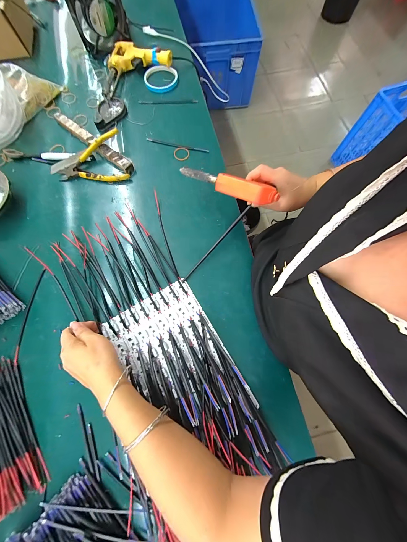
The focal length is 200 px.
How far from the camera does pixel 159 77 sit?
0.49m

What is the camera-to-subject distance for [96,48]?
0.49 m

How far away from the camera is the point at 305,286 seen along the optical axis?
0.19m

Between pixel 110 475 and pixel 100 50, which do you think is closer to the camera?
pixel 110 475

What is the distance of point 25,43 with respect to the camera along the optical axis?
19.00 inches

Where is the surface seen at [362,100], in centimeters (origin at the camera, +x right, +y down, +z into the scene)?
(123.1, -132.3, 152.3)

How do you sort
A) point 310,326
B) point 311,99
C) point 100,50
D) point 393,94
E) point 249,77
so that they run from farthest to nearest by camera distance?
point 311,99
point 249,77
point 393,94
point 100,50
point 310,326

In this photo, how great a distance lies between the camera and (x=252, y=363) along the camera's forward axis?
32.9 centimetres

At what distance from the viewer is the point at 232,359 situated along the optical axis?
1.088 ft

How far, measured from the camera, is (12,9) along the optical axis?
1.451 ft

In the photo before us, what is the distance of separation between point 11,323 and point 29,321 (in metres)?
0.03

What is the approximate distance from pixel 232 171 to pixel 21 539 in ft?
5.18

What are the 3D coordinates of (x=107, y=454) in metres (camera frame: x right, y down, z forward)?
(-0.143, 0.273, 0.293)

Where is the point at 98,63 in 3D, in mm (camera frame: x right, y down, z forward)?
(-266, -526, 499)

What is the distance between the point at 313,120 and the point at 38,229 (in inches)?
76.76

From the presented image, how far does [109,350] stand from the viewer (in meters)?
0.27

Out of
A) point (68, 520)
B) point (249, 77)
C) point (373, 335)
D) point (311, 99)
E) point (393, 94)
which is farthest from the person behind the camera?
point (311, 99)

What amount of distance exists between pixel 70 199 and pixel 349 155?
1520mm

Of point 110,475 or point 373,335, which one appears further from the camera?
point 110,475

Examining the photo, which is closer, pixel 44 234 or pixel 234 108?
pixel 44 234

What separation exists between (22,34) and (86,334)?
0.73m

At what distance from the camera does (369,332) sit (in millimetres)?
144

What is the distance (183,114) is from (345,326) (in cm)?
54.6
